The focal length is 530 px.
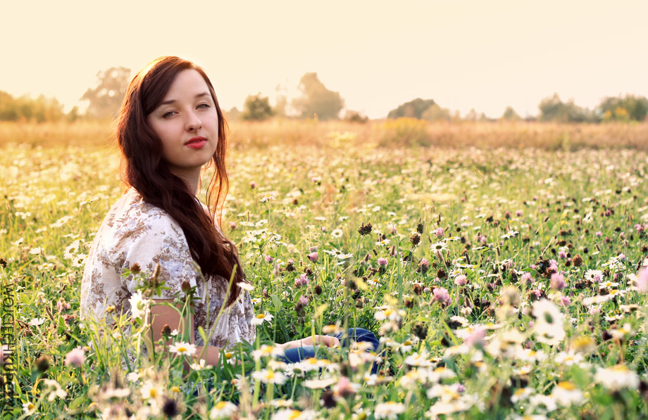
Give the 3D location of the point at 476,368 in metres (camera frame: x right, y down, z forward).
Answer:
(0.34, 0.35, 1.16)

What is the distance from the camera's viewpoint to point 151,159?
6.38 ft

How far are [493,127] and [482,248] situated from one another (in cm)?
1396

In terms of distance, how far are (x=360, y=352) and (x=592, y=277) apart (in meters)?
1.65

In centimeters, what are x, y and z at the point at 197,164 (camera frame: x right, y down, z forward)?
(-51, -18, 211)

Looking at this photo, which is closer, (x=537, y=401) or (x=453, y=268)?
(x=537, y=401)

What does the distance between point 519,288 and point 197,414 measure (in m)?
1.50

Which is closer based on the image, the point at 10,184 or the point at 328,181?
the point at 328,181

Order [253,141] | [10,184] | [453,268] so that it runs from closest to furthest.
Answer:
1. [453,268]
2. [10,184]
3. [253,141]

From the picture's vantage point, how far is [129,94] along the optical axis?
2096 mm

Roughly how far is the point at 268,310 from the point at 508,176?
5.60 metres

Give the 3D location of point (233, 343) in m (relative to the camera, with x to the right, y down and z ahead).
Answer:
(-0.34, 0.51, 1.99)

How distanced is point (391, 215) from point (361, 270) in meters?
1.24

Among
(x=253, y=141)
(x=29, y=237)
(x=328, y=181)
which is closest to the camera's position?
(x=29, y=237)

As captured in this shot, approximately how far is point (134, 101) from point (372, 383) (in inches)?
55.8

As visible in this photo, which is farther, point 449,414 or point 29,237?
point 29,237

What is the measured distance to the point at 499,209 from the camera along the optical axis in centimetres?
434

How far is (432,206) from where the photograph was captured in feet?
11.2

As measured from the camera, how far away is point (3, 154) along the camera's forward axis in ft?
35.4

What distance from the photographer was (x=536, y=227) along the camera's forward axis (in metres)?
3.79

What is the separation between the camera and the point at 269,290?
2.48m

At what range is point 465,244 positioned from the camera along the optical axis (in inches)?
114

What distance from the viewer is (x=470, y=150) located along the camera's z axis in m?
10.9
